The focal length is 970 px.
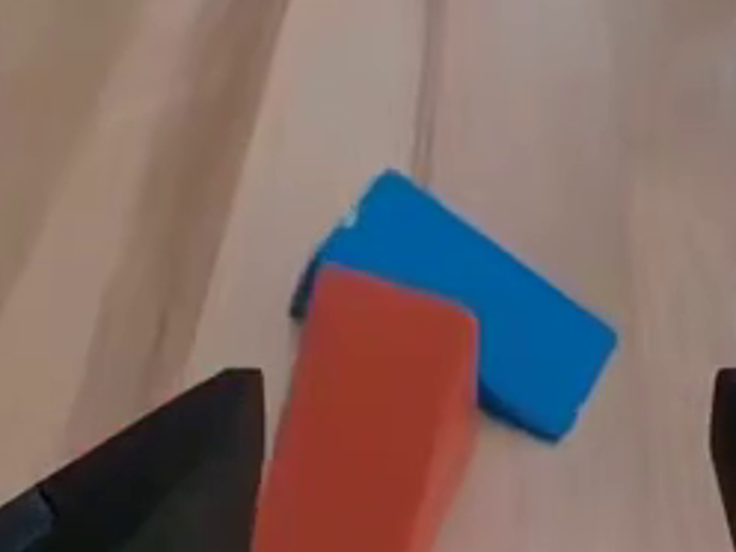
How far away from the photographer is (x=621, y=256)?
21.0 centimetres

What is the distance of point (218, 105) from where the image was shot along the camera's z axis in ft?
0.838

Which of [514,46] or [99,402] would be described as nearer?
[99,402]

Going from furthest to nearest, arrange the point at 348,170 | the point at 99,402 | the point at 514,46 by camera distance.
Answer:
the point at 514,46
the point at 348,170
the point at 99,402

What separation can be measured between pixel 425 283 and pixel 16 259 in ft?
0.332

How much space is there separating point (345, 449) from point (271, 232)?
2.96 inches

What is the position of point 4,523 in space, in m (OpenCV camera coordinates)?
(-0.026, 0.018, 0.071)

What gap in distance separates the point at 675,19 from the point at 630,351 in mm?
114

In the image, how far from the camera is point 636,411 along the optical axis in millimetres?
185

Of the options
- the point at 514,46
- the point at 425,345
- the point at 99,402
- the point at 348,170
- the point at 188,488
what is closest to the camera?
the point at 188,488

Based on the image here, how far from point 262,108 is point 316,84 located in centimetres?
1.6

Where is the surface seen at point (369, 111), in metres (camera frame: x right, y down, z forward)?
(0.001, -0.043, 0.248)

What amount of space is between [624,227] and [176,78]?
12.8 centimetres

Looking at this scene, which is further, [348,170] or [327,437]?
[348,170]

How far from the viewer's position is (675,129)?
0.234m

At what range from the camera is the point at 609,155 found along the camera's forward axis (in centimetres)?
23.0

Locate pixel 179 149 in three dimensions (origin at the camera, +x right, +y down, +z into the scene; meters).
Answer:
(-0.047, -0.032, 0.245)

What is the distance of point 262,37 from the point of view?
27.3 cm

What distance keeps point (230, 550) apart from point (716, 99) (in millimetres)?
191

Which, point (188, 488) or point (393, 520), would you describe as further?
point (393, 520)

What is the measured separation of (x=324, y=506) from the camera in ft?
0.539

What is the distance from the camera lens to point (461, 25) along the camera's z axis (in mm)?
268

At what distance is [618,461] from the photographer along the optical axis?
17.9 cm
